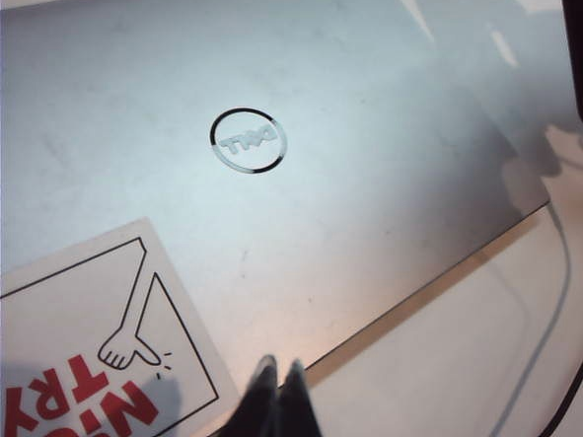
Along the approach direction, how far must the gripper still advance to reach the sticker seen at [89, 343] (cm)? approximately 6.2 centimetres
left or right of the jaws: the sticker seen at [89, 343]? left
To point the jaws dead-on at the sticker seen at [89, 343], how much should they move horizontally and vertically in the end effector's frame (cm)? 8.4 centimetres left, then 5.5 centimetres down
